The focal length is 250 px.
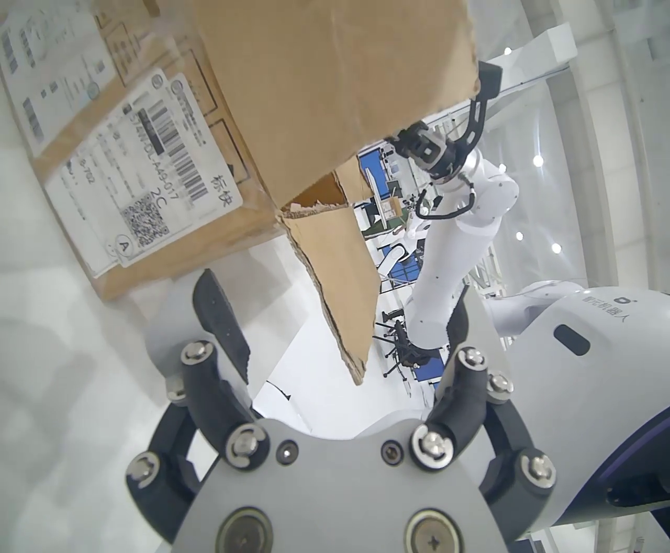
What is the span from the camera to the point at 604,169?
3.440 meters

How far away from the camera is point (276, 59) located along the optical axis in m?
0.096

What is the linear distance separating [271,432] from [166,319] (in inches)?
2.20

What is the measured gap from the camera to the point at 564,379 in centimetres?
30.3

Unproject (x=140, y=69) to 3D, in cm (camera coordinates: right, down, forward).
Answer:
(-10.1, -10.5, 11.6)

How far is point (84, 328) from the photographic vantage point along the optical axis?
16.7 centimetres

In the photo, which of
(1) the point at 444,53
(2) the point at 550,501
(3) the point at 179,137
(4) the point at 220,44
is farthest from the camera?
(2) the point at 550,501

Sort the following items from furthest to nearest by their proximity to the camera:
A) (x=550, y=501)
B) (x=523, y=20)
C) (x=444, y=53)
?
(x=523, y=20), (x=550, y=501), (x=444, y=53)

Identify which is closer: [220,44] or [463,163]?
[220,44]

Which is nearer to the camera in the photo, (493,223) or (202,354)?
(202,354)

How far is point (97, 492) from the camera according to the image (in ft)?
0.467

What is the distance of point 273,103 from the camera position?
105 mm

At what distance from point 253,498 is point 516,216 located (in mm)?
6869

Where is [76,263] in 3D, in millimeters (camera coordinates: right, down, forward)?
(-193, -10, 171)

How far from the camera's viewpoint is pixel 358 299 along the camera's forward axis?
23.3 centimetres

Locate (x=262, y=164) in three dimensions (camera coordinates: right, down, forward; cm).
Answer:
(-3.8, -5.6, 12.2)

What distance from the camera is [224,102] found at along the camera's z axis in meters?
0.116

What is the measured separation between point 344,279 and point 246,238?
8.9 centimetres

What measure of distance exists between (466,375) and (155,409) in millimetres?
235

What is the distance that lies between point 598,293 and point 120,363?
569 millimetres

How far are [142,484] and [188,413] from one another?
0.89 inches

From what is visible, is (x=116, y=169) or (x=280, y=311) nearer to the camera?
(x=116, y=169)

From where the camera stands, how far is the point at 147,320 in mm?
209
